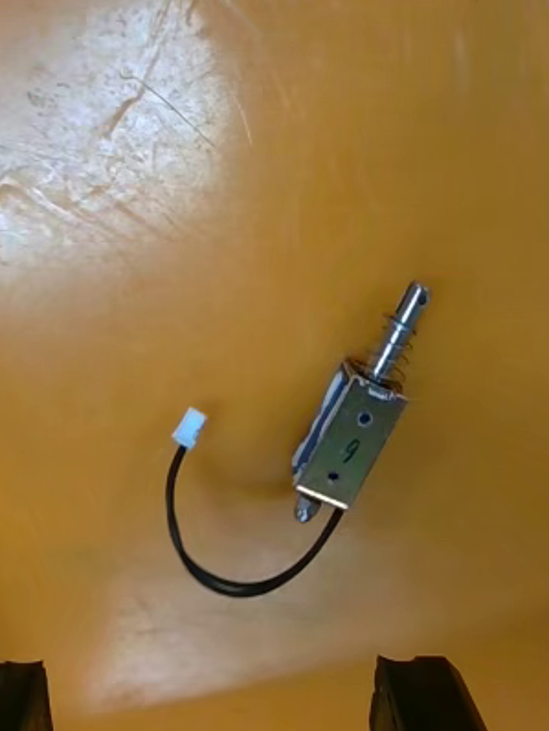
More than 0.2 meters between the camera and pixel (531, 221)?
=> No
